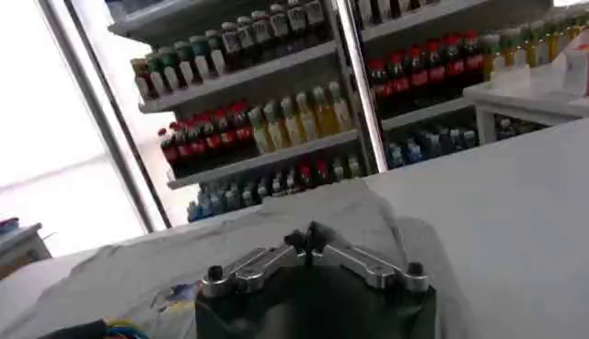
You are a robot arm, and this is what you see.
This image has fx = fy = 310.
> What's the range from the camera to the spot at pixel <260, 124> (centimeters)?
132
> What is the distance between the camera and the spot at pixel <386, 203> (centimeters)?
44
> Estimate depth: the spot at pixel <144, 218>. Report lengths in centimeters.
217
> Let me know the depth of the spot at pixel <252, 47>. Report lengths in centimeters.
126
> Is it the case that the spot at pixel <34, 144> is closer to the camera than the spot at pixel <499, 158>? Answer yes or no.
No.
